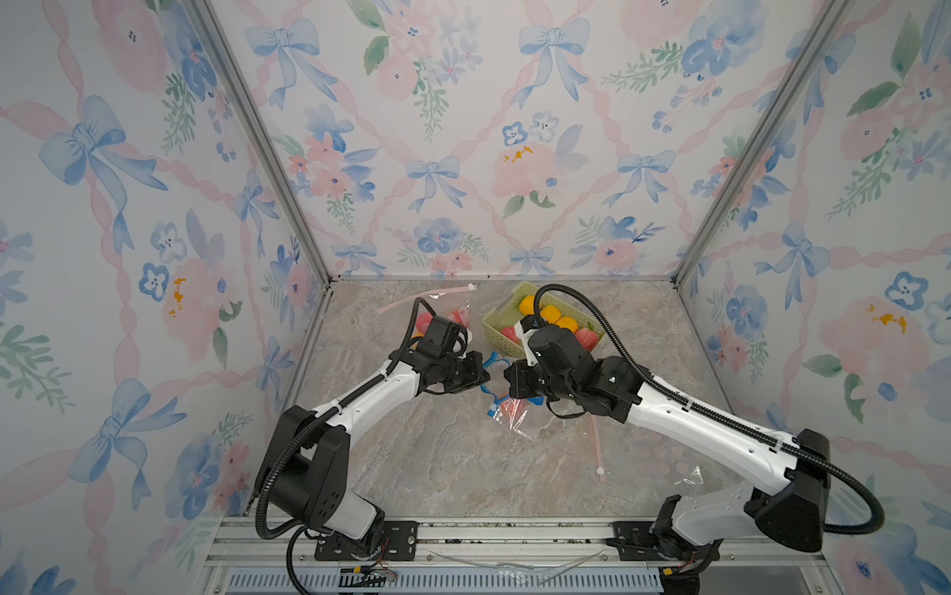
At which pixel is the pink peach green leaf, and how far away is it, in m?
(514, 407), 0.756 m
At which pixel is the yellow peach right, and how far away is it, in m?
(567, 323), 1.041 m
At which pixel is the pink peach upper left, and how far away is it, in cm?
(507, 333), 100.7 cm
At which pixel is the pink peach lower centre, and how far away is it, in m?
(425, 319), 0.970 m
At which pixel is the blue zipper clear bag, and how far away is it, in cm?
(516, 414), 76.0 cm
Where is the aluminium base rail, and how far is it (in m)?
(447, 558), 0.740 m
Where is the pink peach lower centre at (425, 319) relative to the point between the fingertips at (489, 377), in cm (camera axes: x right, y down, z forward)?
-16.5, -13.3, 11.0
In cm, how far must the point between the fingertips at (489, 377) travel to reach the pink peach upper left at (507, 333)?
18.3
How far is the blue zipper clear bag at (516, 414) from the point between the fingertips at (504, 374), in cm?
8.9
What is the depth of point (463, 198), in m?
1.038
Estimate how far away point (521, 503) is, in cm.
80.6
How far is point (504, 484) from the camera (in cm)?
82.9
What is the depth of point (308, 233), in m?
1.102
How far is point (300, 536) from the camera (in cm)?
68.4
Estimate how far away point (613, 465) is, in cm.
85.6
